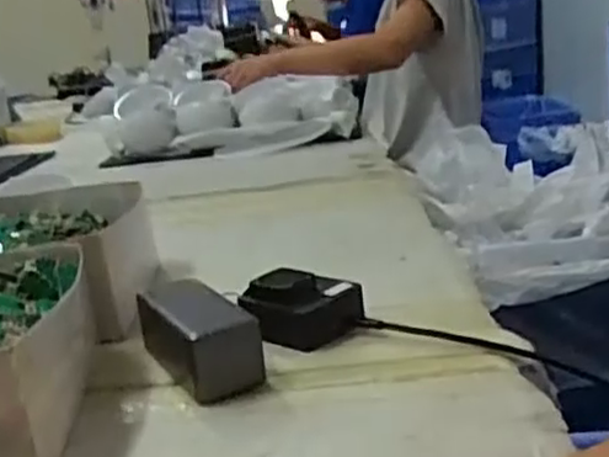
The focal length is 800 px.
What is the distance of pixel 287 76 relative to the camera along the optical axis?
1.556 meters

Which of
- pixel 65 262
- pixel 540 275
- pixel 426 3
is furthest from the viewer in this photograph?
pixel 426 3

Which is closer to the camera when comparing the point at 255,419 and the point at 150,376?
the point at 255,419

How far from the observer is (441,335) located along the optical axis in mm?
585

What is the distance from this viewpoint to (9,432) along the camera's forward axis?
0.457m

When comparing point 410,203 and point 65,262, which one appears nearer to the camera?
point 65,262

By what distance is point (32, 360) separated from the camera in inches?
17.64

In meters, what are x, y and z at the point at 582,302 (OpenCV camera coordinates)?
(0.445, 0.119, 1.323)

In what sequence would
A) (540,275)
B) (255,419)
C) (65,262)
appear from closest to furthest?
1. (255,419)
2. (65,262)
3. (540,275)

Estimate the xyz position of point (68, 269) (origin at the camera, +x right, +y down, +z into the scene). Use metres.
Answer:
(-0.176, 0.030, 0.586)

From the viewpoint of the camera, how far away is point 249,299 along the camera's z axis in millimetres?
629

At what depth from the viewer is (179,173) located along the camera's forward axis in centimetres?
136.4

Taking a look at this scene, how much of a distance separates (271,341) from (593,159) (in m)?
1.029

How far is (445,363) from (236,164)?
0.883 m

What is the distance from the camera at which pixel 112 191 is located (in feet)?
2.716

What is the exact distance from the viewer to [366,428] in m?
0.488

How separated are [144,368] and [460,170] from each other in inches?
39.20

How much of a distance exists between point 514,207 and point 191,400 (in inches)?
38.64

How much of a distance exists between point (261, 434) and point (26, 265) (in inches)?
8.84

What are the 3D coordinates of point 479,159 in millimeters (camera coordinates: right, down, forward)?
(326, -129, 1533)

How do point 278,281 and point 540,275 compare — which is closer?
point 278,281

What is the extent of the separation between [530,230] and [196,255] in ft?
2.334

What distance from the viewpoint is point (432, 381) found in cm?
53.6
